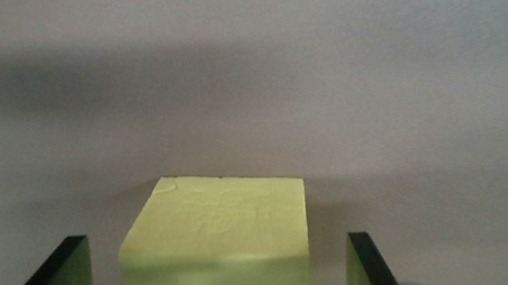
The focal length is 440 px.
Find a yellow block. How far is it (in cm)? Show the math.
Position in the image: (215, 250)
Edge pixels: (120, 263), (308, 263)
Apparent size = 308 - 120 = 188 px
Real size ≈ 5.9 cm
Depth = focal length · real size / apparent size = 440 · 5.9 / 188 = 13.8 cm
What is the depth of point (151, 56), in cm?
18.6
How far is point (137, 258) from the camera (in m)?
0.136
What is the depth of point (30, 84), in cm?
19.3
